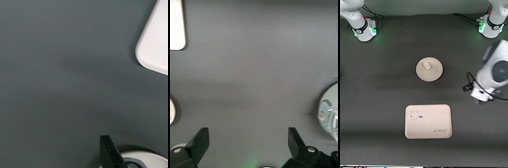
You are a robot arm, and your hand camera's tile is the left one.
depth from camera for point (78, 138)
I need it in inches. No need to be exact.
Somewhere near 18 inches.
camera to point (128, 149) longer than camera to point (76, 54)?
yep
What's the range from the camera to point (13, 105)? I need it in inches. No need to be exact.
That's 17 inches.
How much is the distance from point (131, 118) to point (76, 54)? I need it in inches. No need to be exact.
Looks like 7 inches.
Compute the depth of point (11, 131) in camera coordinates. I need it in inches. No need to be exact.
Roughly 18 inches.
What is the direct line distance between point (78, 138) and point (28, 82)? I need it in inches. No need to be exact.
My estimate is 7 inches.
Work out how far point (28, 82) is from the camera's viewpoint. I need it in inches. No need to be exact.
16 inches or so.
